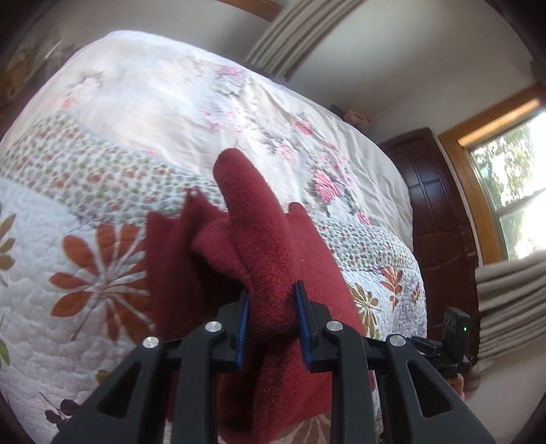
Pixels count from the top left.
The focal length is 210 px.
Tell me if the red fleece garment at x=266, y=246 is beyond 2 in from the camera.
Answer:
yes
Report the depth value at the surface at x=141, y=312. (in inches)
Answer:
roughly 6.6 in
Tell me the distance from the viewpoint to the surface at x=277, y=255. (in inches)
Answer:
roughly 4.7 in
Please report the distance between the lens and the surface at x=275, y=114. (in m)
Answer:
roughly 0.761 m
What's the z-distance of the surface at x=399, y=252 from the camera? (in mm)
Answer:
roughly 552 mm
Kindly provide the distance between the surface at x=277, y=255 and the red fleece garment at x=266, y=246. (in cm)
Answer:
roughly 0.9 cm
